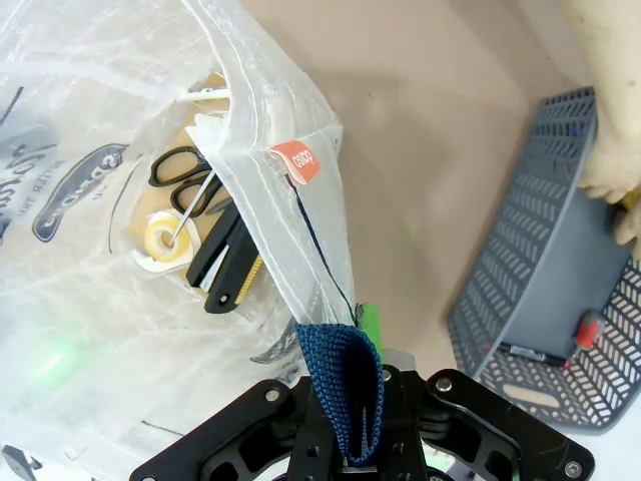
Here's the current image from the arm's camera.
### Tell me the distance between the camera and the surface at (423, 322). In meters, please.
It's 0.378 m away.

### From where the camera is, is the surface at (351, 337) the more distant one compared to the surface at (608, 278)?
Nope.

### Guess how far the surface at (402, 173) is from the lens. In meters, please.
The camera is 0.343 m from the surface at (402, 173).

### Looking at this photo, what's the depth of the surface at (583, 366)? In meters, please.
The depth is 0.334 m.

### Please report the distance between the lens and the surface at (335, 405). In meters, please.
Looks like 0.088 m.

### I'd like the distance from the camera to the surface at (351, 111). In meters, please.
It's about 0.331 m away.

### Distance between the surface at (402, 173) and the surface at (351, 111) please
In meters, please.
The distance is about 0.078 m.

